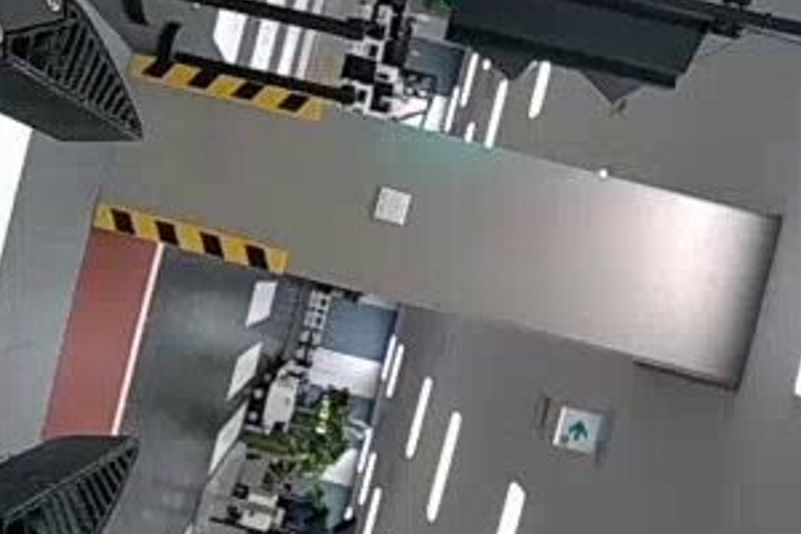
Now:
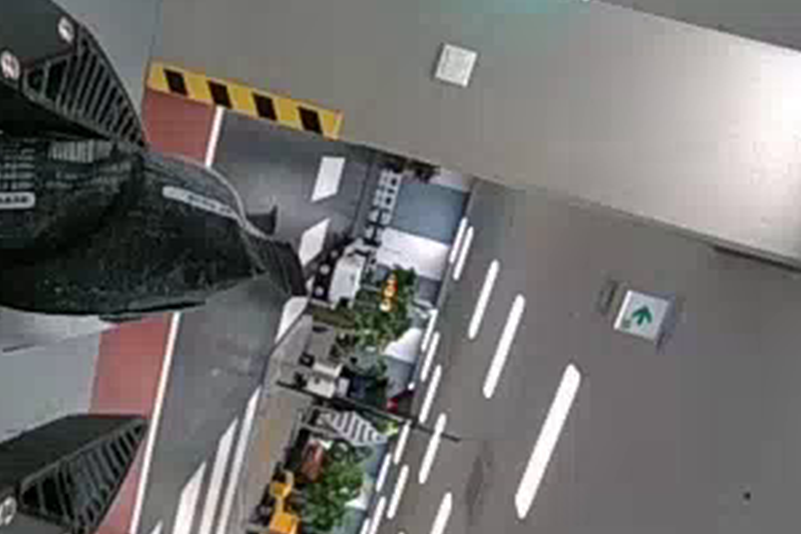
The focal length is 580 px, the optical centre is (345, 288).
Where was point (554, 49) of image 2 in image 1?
[480, 192]
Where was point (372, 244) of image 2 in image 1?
[304, 365]
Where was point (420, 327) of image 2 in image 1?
[356, 447]
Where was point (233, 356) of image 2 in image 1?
[165, 493]
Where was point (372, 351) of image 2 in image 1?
[310, 477]
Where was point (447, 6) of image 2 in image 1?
[382, 155]
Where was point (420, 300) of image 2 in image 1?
[355, 420]
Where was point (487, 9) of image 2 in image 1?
[418, 157]
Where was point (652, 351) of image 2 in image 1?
[590, 465]
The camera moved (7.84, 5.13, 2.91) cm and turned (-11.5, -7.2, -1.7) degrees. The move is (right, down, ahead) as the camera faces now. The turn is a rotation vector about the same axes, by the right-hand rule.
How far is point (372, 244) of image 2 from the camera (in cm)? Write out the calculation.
Same point in image 1: (304, 365)
Lens distortion: small
Without the rotation = (304, 365) rotated by (11.5, 7.2, 1.7) degrees = (377, 248)
Disparity in x = 377 - 372 = 5 px, too small to triangulate
Depth by eye ≈ 779.1 cm
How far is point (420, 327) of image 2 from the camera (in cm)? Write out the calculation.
Same point in image 1: (356, 447)
Lens distortion: small
Without the rotation = (356, 447) rotated by (11.5, 7.2, 1.7) degrees = (425, 329)
Disparity in x = 425 - 420 = 5 px, too small to triangulate
Depth by eye ≈ 797.3 cm
